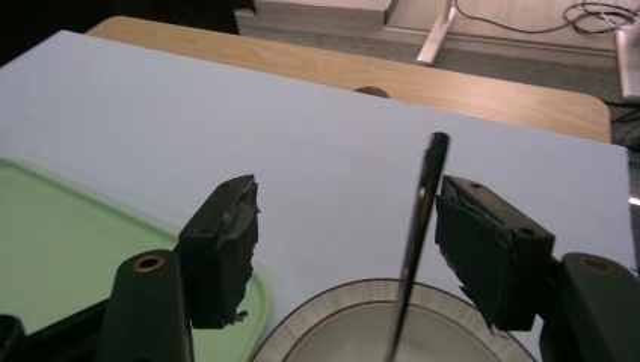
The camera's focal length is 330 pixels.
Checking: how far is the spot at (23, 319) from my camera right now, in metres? 0.256
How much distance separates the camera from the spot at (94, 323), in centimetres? 6.2
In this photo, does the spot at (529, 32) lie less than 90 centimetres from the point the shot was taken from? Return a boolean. False
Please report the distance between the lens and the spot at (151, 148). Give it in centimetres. 35.9
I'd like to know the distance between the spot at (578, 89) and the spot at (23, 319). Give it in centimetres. 165.8
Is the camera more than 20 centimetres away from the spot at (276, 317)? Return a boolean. True
